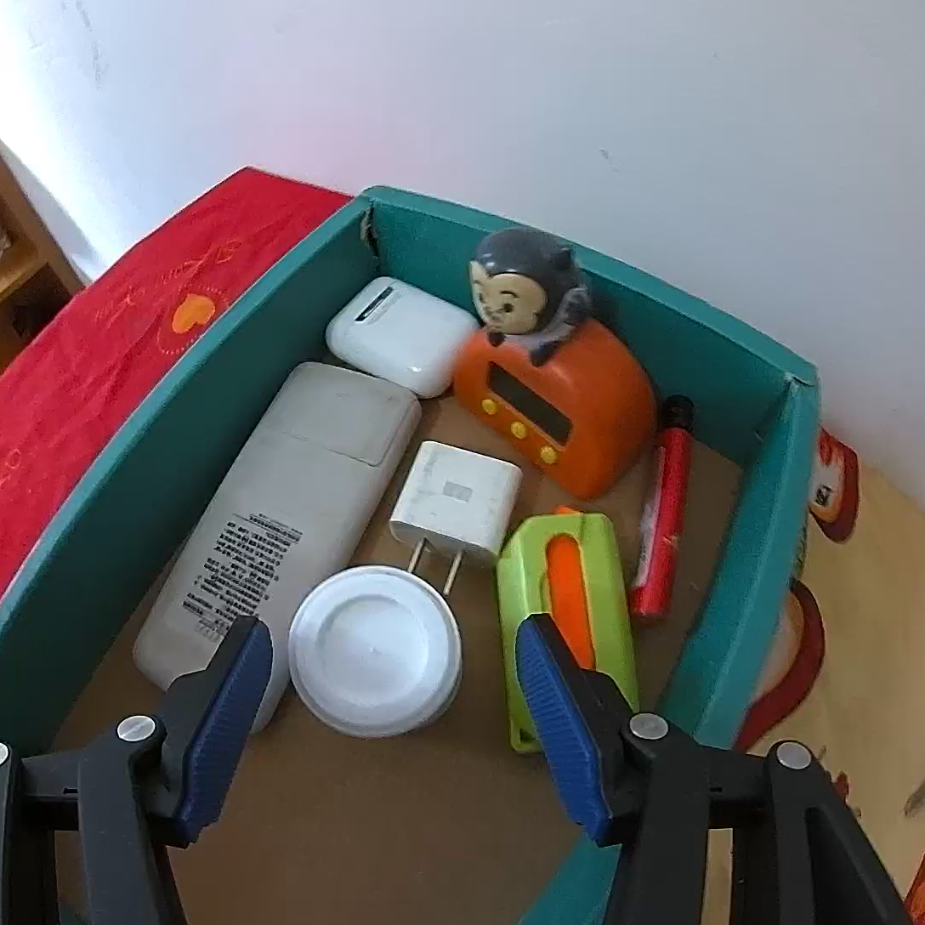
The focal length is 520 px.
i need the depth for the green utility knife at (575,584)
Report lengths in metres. 0.149 metres
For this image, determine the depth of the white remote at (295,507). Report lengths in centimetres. 17.0 centimetres
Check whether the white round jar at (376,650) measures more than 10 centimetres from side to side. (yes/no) No
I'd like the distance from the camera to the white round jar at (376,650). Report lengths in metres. 0.119 metres
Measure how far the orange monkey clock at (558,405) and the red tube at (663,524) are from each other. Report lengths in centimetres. 5.1 centimetres
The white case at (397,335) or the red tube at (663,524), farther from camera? The white case
